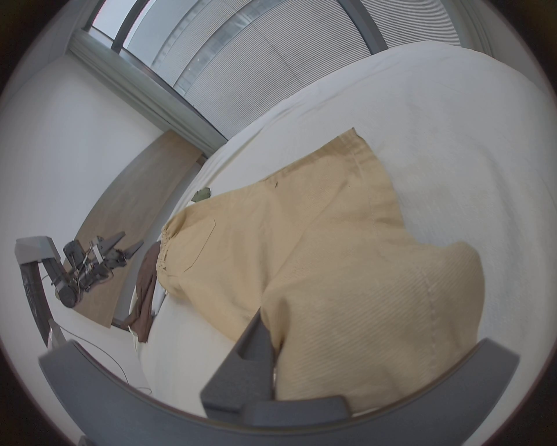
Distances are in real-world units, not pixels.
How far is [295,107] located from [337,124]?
353mm

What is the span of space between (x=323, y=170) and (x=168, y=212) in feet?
3.704

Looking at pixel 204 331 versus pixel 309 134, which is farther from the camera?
pixel 309 134

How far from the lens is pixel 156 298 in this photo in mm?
322

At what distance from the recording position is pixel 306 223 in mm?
146

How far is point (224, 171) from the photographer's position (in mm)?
524

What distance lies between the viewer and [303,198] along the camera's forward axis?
0.166m

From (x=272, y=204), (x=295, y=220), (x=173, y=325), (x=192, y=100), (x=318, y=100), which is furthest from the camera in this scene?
(x=192, y=100)

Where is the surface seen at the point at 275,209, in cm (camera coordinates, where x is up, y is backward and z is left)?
(1.7, -18.3, 0.3)

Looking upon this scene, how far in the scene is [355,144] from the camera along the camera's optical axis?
14.6cm

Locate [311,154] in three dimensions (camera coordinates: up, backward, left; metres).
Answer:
(0.091, -0.186, -0.044)

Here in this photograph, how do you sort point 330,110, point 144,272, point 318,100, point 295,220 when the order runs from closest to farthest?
point 295,220 < point 330,110 < point 318,100 < point 144,272

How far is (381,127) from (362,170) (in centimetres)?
9.6

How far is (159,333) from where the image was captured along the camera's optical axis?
0.247 metres

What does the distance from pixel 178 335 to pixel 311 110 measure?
0.588m

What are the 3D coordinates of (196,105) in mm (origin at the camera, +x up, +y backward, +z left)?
(999, -972, 693)

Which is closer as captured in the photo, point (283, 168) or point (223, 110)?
point (283, 168)

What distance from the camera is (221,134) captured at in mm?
1127

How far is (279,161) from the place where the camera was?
0.279 meters

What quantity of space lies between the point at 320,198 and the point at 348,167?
46 mm

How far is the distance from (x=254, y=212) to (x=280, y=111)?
0.614m

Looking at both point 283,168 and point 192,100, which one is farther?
point 192,100

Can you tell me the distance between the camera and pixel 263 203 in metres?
0.202
